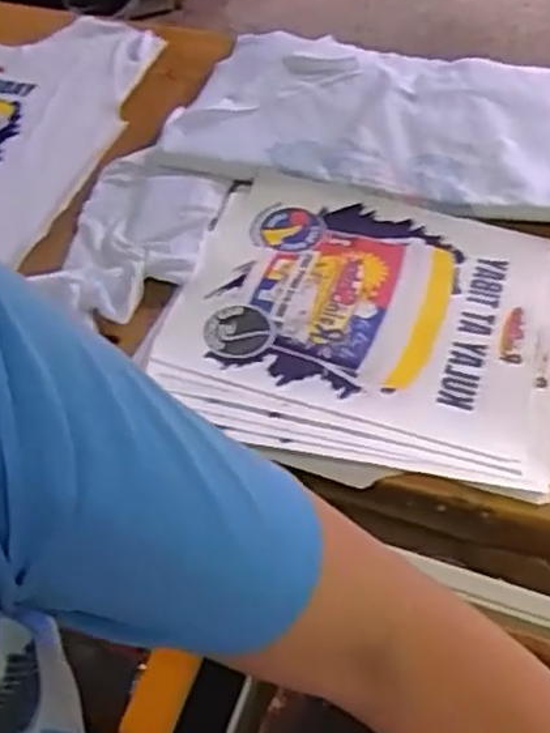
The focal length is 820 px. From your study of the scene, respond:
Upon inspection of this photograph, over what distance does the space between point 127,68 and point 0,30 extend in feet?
0.909

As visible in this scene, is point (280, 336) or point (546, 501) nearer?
point (546, 501)

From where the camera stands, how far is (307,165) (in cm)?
104.4

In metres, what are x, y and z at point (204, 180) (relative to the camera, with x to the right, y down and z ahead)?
(-0.088, -0.232, 1.013)

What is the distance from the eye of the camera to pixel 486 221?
950 millimetres

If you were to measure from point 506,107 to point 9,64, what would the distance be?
74.5 centimetres

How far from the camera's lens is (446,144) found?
3.402 ft

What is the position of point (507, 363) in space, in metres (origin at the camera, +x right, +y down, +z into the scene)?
(0.232, -0.003, 0.822)

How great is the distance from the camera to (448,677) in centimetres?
31.5

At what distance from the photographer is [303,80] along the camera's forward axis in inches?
44.93

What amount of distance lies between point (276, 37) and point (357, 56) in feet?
0.450

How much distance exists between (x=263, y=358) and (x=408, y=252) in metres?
0.229

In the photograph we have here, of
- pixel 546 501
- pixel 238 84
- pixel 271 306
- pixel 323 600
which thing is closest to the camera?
pixel 323 600

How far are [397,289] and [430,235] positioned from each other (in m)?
0.095

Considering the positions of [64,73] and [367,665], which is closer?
[367,665]

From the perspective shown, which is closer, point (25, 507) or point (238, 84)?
point (25, 507)

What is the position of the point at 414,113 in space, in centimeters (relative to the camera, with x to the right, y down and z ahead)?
(19.0, -34.5, 109.5)

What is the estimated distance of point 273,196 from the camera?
98.2 cm

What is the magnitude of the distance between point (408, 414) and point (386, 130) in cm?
48.5

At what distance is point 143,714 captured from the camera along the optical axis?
0.514 m

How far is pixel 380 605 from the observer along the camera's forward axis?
0.311m

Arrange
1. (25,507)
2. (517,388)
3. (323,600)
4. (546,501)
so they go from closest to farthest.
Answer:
(25,507) < (323,600) < (546,501) < (517,388)

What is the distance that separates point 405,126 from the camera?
3.597 ft
